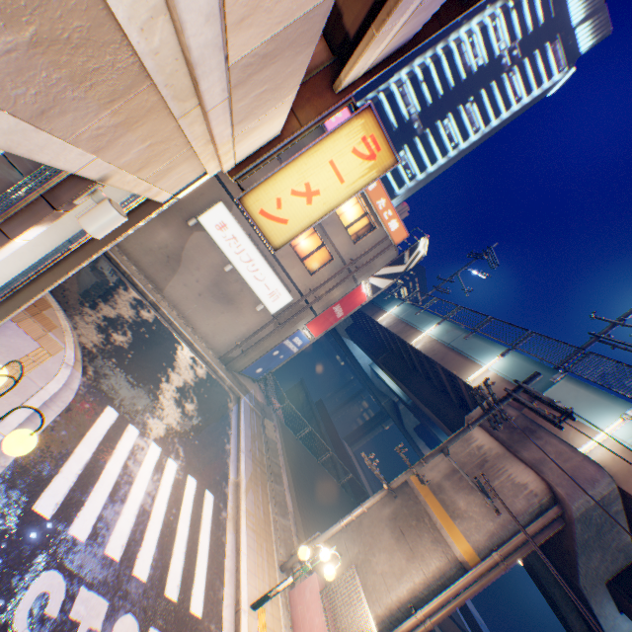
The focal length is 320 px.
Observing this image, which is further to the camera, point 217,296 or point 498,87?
point 498,87

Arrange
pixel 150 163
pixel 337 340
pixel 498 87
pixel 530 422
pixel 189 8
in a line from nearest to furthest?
pixel 189 8 < pixel 150 163 < pixel 530 422 < pixel 337 340 < pixel 498 87

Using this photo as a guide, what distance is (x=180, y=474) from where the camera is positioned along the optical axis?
28.7 ft

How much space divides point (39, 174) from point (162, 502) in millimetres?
7377

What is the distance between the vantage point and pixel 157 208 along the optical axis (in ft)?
20.2

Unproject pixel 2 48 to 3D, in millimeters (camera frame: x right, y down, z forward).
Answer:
(-1415, -1205, 1426)

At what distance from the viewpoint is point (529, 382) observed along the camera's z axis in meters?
9.84

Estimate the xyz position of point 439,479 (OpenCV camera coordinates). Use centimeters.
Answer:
(423, 558, 1079)

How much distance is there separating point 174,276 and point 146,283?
140cm

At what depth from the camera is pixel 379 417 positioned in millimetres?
58750

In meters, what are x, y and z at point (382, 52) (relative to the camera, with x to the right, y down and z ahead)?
(1.18, -4.64, 5.57)

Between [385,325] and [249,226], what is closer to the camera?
[249,226]

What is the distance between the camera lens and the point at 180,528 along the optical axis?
7516 mm

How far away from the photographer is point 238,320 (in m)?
17.3

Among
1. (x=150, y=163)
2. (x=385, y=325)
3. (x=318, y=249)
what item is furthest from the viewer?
(x=385, y=325)

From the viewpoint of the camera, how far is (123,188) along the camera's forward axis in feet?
13.1

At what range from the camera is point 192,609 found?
643 cm

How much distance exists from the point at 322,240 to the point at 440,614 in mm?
15396

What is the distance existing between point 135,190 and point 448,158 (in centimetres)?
5190

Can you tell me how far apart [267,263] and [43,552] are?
13.5 metres

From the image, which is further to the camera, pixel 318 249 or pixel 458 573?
pixel 318 249

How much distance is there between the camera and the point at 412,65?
137 feet

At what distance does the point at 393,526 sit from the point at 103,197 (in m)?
11.9
